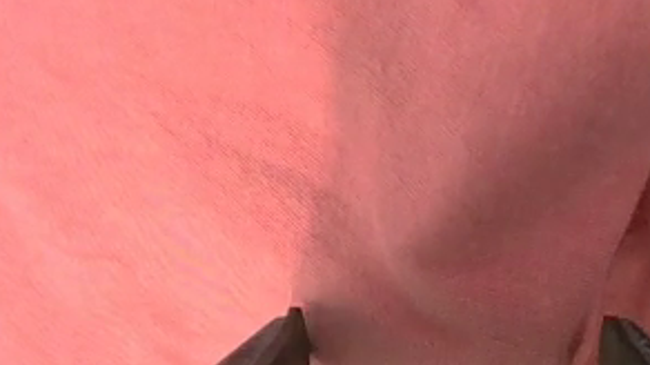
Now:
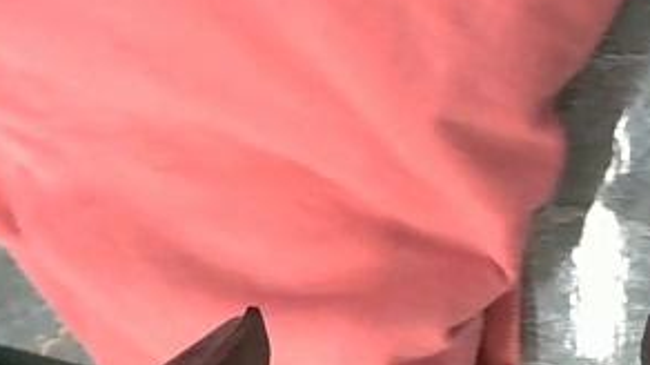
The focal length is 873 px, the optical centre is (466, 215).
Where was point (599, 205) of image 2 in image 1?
out of view
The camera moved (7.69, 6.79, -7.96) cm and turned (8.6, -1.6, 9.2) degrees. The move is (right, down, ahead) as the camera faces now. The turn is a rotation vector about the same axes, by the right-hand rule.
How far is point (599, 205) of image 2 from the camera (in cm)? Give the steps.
Same point in image 1: out of view, so can't triangulate
Depth ≈ 21.4 cm
